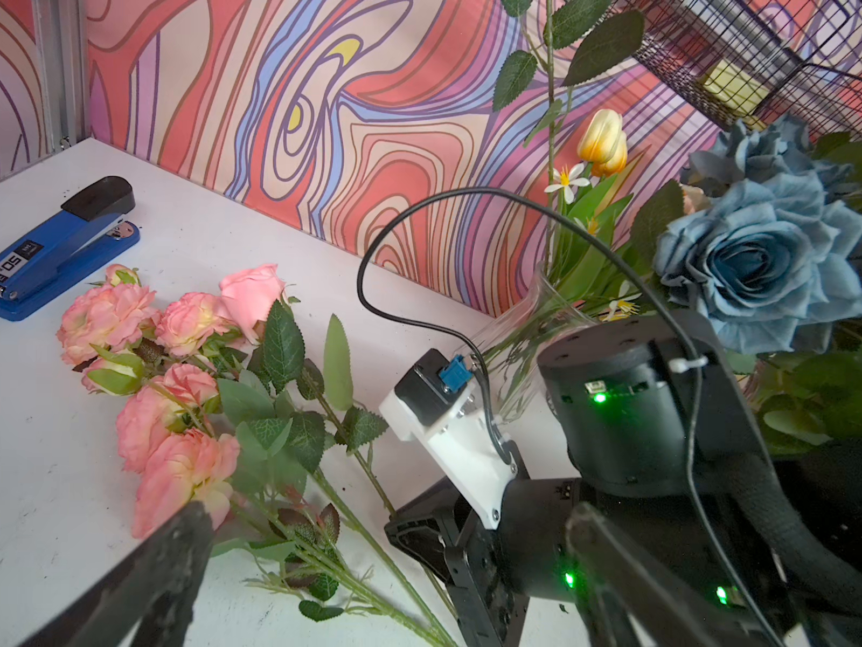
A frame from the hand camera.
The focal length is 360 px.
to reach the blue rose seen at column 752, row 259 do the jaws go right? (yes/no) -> Yes.
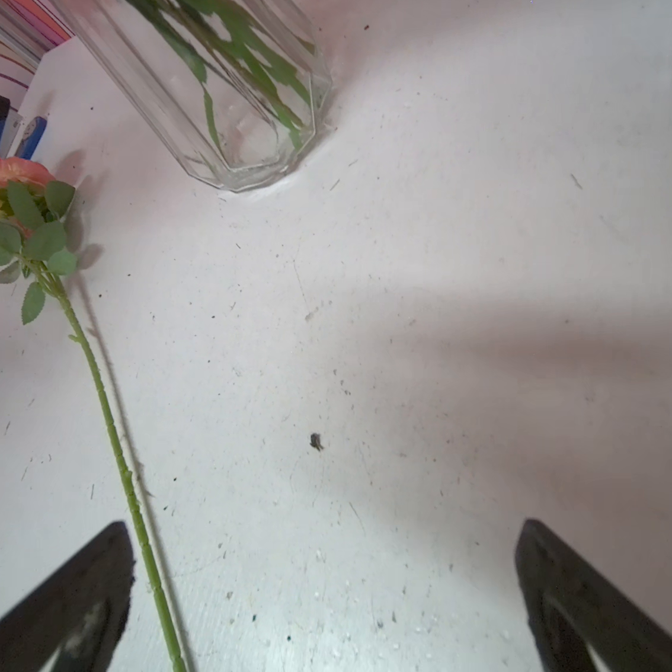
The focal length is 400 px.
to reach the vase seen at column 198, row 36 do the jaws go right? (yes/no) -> No.
